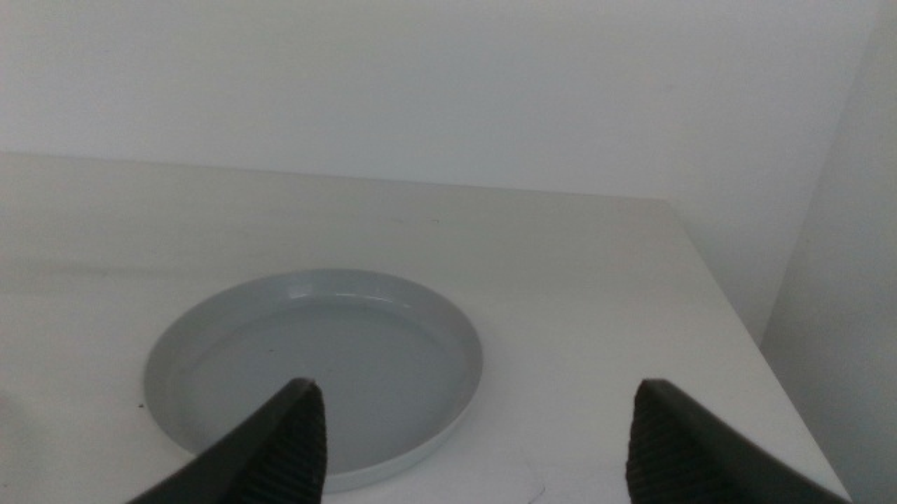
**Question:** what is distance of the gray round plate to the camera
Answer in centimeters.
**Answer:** about 39.5 centimeters

